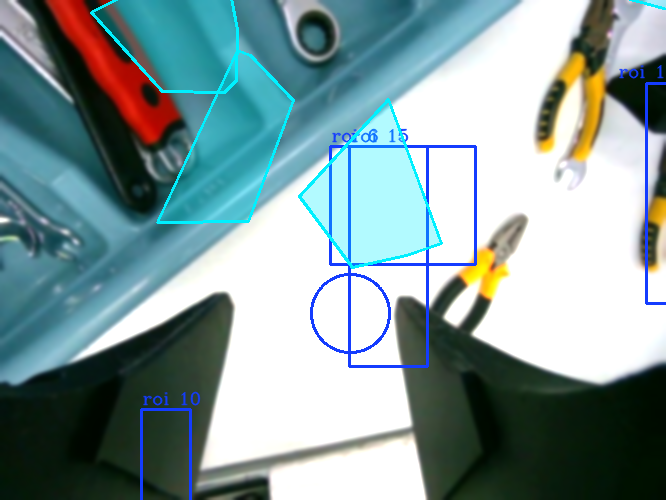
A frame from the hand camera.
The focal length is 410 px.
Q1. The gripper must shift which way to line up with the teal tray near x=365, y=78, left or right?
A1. right

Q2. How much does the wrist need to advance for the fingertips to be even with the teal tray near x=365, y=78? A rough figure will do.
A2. roughly 0.13 m

